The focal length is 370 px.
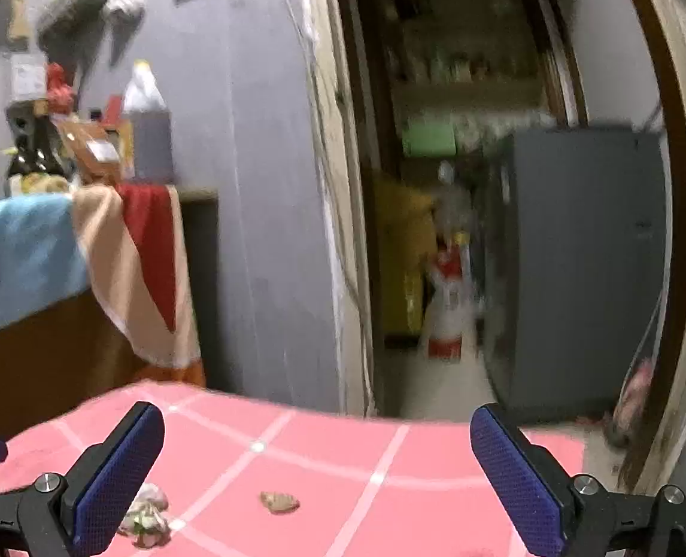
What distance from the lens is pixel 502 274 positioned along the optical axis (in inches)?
41.75

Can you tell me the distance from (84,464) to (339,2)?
764mm

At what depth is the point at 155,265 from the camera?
480 millimetres

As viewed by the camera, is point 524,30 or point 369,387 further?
point 524,30

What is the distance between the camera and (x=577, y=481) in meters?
0.063

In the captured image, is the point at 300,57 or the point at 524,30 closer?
the point at 300,57

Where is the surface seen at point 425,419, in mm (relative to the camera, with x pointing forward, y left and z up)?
(1108, -274, -449)

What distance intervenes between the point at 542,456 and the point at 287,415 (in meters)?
0.287

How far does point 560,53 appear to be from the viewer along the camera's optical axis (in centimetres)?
128.6

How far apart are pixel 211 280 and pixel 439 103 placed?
1.502 m

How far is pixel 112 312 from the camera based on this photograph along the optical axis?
0.407 metres

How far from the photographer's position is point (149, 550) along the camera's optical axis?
6.39 inches

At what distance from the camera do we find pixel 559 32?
1237mm

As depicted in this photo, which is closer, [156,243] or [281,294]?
[156,243]

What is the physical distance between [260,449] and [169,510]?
9.6 cm

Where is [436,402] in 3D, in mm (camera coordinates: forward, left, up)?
(1197, -330, -425)

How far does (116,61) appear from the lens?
2.125ft

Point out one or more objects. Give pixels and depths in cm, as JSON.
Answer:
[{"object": "grey refrigerator", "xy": [579, 270], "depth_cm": 81.9}, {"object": "brown scrap", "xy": [278, 502], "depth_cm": 21.4}, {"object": "crumpled wrapper", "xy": [148, 522], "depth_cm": 16.6}]
